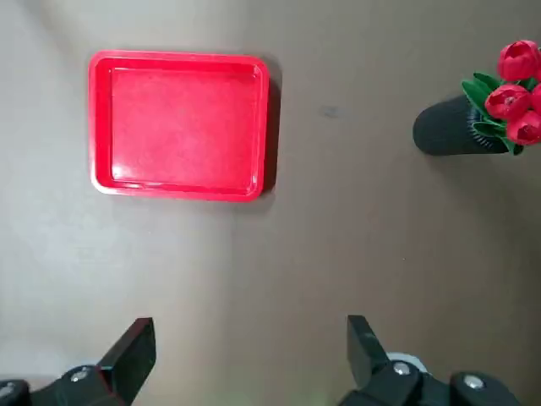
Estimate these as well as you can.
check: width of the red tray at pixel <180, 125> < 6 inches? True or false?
False.

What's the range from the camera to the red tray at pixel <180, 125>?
Looks like 63.1 centimetres.

